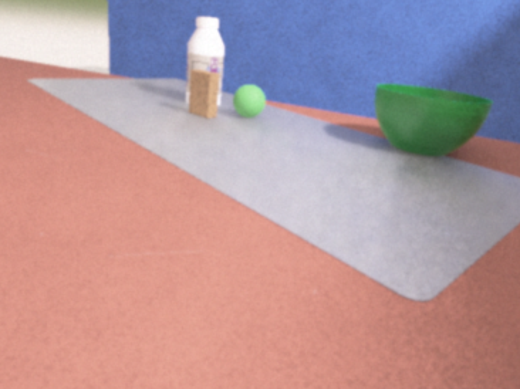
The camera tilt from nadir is 67 deg.
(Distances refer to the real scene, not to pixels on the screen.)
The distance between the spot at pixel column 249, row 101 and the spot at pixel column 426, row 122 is 21.2 centimeters.
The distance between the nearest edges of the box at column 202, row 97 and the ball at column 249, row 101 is 2.4 centimeters.
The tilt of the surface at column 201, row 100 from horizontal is 90 deg.
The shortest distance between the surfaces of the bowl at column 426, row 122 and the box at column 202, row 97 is 18.9 centimeters.
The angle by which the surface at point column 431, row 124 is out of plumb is 17 deg.
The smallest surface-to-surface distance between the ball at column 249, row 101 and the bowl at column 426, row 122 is 13.9 centimeters.
